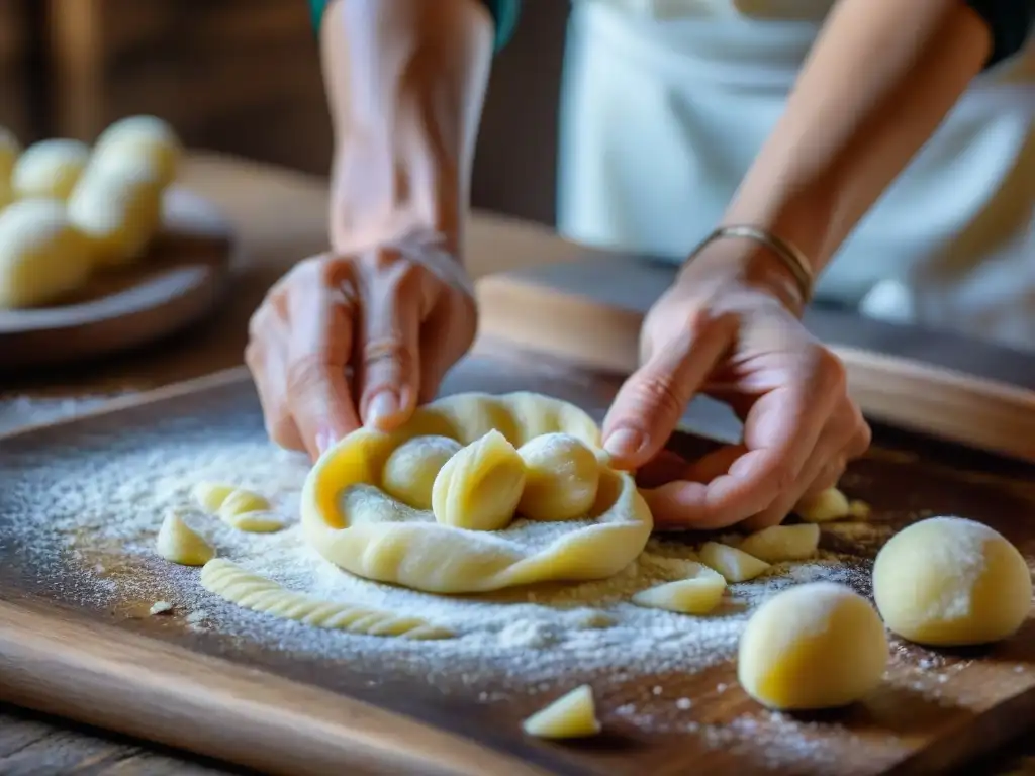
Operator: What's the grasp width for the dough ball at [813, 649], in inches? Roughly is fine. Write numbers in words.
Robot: Two inches.
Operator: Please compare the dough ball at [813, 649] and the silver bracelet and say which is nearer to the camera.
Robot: The dough ball.
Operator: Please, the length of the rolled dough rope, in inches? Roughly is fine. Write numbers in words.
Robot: Four inches.
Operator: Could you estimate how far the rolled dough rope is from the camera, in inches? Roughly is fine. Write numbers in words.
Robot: Thirty-two inches.
